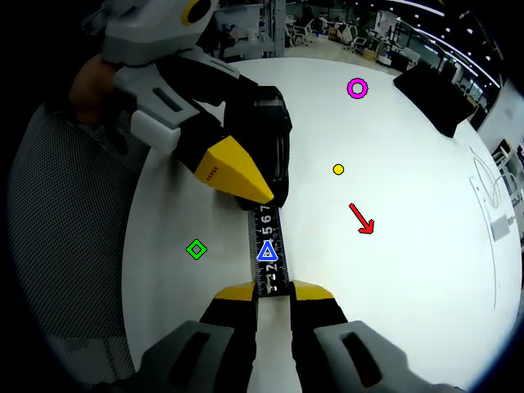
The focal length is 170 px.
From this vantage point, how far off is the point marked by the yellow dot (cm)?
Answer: About 17.1 cm
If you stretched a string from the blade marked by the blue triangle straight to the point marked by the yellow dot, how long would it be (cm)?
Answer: About 11.2 cm
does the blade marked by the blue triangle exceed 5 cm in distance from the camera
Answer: Yes
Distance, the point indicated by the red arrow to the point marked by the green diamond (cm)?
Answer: About 15.6 cm
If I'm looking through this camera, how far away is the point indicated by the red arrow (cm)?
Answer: About 13.8 cm
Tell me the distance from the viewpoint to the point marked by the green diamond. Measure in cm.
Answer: About 13.8 cm
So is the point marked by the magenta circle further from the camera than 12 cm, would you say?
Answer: Yes
